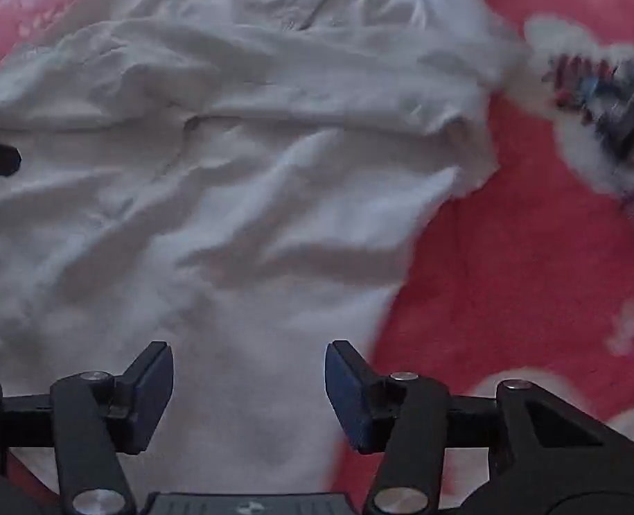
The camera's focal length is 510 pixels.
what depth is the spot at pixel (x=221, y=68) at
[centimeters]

39.4 cm.

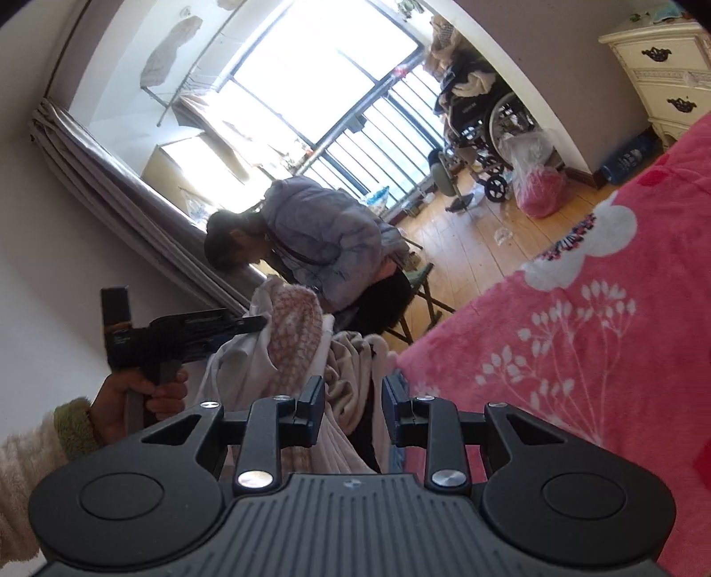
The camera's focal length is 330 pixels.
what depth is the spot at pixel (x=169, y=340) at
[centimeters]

24.7 cm.

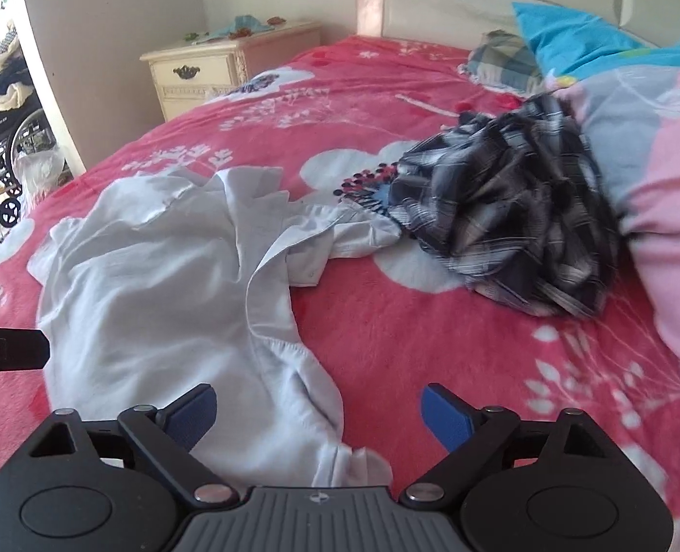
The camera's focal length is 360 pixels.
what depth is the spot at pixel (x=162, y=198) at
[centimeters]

29.3 cm.

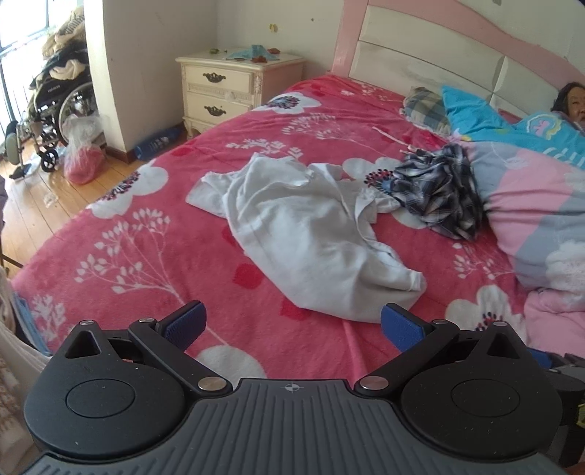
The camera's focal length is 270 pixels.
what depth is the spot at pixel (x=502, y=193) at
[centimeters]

42.8 cm.

